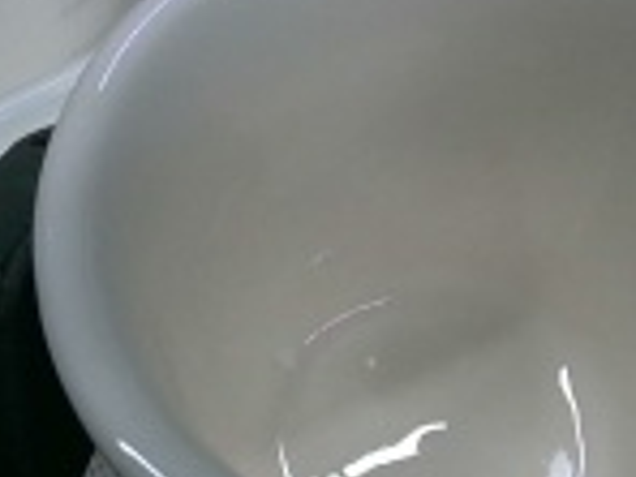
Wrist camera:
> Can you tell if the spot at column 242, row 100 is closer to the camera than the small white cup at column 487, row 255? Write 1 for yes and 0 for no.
1
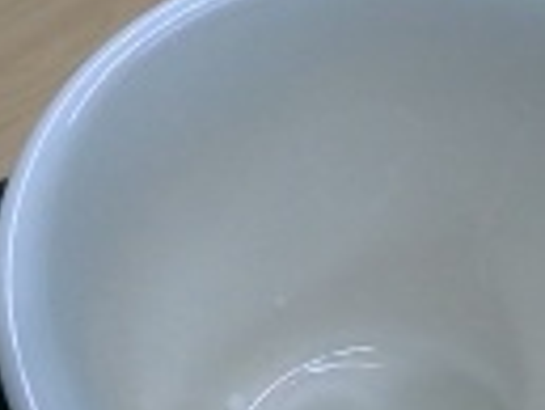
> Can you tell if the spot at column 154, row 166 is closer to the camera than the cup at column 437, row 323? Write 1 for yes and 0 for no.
1
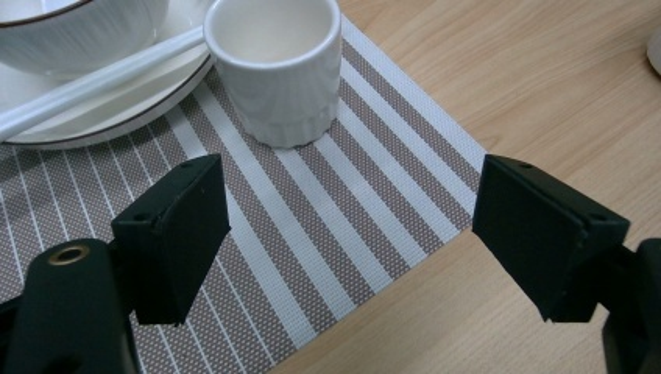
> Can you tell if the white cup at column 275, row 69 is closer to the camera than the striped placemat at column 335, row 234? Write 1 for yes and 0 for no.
1
